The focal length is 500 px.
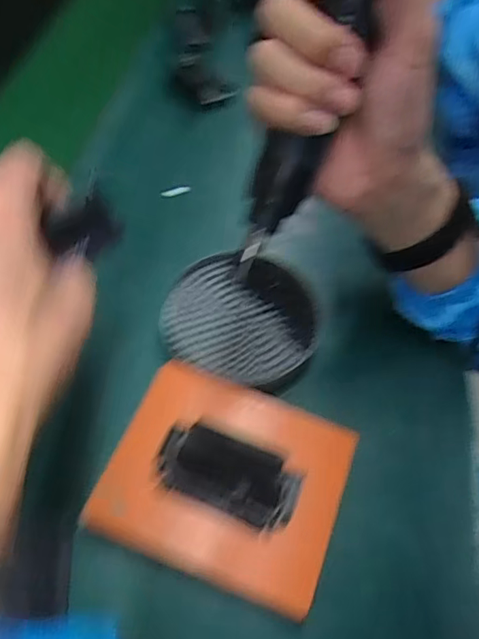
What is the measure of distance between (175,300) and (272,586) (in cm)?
20.5

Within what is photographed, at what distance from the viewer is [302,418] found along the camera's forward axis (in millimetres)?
329

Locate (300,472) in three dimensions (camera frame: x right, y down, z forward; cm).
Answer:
(3.8, 9.5, 31.4)

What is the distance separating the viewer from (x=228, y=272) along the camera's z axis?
15.64 inches

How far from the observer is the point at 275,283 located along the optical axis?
0.390 meters

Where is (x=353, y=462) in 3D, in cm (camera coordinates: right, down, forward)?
(7.3, 9.1, 32.2)

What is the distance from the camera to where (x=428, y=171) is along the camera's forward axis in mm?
276

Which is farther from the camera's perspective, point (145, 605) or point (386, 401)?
point (386, 401)

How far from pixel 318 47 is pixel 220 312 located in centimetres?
20.2

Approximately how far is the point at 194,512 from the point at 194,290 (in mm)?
165

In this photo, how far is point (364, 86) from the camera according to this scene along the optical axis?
0.232 metres

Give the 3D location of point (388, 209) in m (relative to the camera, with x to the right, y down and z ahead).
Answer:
(0.084, -0.062, 0.283)

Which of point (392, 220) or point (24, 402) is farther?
point (392, 220)

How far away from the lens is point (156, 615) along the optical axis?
27.9 cm

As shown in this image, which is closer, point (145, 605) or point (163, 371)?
point (145, 605)

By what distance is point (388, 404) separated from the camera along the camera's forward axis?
0.357m

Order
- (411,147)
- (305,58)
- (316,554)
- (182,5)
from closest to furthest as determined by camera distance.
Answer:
(305,58)
(411,147)
(316,554)
(182,5)

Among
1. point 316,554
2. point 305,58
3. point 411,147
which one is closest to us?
point 305,58

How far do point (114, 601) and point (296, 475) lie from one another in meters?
0.125

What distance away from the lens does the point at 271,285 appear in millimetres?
390

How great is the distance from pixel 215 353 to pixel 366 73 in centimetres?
20.5

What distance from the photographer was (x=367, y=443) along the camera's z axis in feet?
1.083

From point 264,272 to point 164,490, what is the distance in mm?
175
